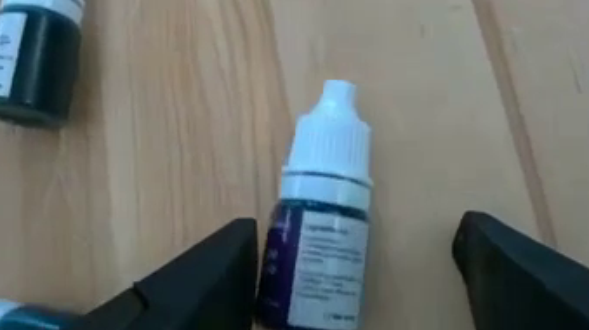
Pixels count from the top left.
**Question:** To carry the purple dropper bottle at x=318, y=238 over to the dark green dropper bottle at x=32, y=21, should the arm head toward the left side of the frame?
**Answer:** yes

**Question:** If the image's left-right axis were reversed, which side of the dark green dropper bottle at x=32, y=21 would the purple dropper bottle at x=318, y=238 be on: right or left?
**Answer:** left

**Question:** If this picture were rotated 90 degrees clockwise, which of the purple dropper bottle at x=318, y=238 or the dark green dropper bottle at x=32, y=21 would be further left?
**Answer:** the purple dropper bottle

